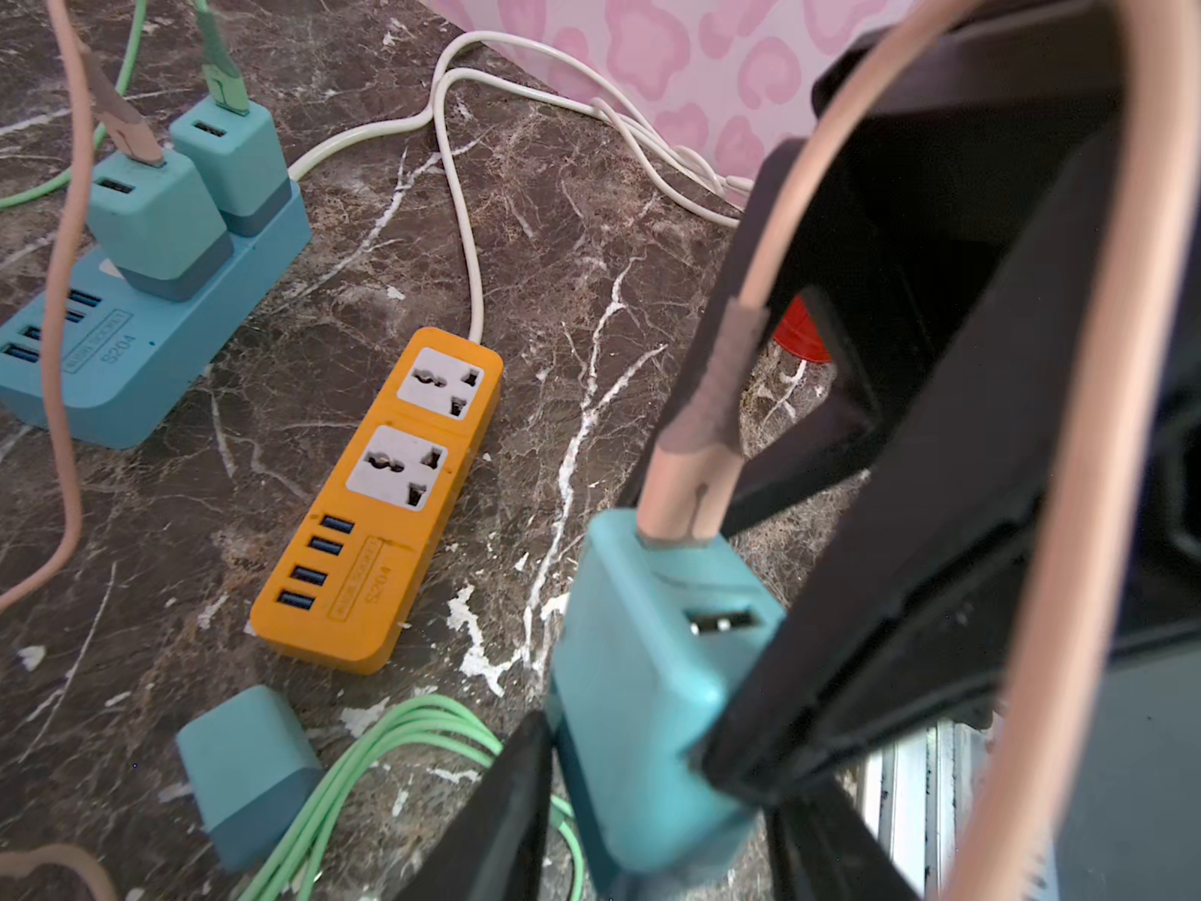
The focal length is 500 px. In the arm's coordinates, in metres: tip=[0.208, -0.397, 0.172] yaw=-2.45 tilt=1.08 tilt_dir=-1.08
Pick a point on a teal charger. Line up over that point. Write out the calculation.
Teal charger: at (638, 700)
Going straight down, the gripper lands at: (658, 733)
Error right in the picture: about -0.014 m
Error up in the picture: about 0.001 m
Picture right, in the arm's axes = (cos(yaw), sin(yaw)) = (cos(-2.45), sin(-2.45)) = (-0.770, -0.638)
Picture up, in the arm's axes = (-sin(yaw), cos(yaw)) = (0.638, -0.770)
Move = error right * picture right + error up * picture up = -0.014 * (-0.770, -0.638) + 0.001 * (0.638, -0.770) = (0.011, 0.008) m
New position = tip + move = (0.208, -0.397) + (0.011, 0.008) = (0.219, -0.389) m
Length of the move = sqrt(0.011^2 + 0.008^2) = 0.014 m
Lined up before moving (within 0.02 m)? 0.014 < 0.02, so yes
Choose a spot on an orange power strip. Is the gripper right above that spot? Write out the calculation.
Orange power strip: at (376, 506)
Going straight down, the gripper lands at: (658, 733)
Error right in the picture: about -0.085 m
Error up in the picture: about 0.093 m
Picture right, in the arm's axes = (cos(yaw), sin(yaw)) = (cos(-2.45), sin(-2.45)) = (-0.770, -0.638)
Picture up, in the arm's axes = (-sin(yaw), cos(yaw)) = (0.638, -0.770)
Move = error right * picture right + error up * picture up = -0.085 * (-0.770, -0.638) + 0.093 * (0.638, -0.770) = (0.125, -0.017) m
New position = tip + move = (0.208, -0.397) + (0.125, -0.017) = (0.333, -0.414) m
Length of the move = sqrt(0.125^2 + (-0.017)^2) = 0.126 m
Lined up (within 0.02 m)? 0.126 >= 0.02, so no
